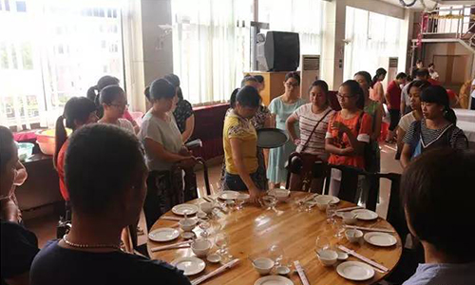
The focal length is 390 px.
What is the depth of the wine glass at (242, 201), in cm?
241.4
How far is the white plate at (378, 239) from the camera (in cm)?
189.6
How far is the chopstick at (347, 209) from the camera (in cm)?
227.0
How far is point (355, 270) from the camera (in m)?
1.61
